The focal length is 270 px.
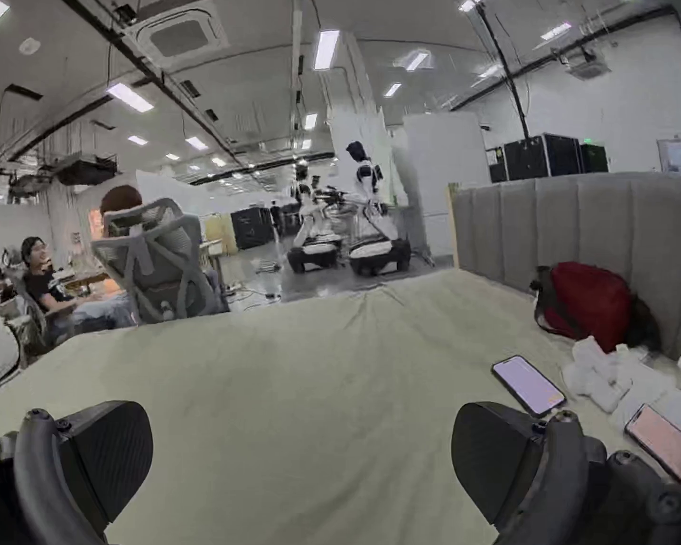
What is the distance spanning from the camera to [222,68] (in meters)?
4.806

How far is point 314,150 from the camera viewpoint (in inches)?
277.10

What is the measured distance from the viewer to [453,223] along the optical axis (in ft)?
3.706

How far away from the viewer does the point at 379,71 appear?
553.6 cm

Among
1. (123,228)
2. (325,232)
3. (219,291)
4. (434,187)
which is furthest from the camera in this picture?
(325,232)

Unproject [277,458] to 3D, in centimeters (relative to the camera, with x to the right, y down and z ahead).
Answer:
(-8.7, 28.4, 34.2)

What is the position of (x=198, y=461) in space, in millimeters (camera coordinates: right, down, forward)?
(-218, 309, 324)

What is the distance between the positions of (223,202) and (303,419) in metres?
7.407

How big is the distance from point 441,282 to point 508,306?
33.3 centimetres

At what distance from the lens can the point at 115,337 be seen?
87.5cm

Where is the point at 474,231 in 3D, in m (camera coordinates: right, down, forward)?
(0.529, -0.156, 0.983)

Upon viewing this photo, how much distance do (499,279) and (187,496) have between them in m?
1.043

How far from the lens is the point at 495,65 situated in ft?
17.605

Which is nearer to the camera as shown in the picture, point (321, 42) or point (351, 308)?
point (351, 308)

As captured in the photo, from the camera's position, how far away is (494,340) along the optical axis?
562 millimetres

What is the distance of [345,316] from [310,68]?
21.743ft

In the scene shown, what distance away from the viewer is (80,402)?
42.8 centimetres

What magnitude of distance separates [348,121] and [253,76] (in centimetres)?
273.2

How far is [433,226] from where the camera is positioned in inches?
120.08

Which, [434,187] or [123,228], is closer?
[123,228]

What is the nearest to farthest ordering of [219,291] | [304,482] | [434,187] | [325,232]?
[304,482], [219,291], [434,187], [325,232]

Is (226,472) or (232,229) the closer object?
(226,472)

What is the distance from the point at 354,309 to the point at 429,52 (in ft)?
25.674
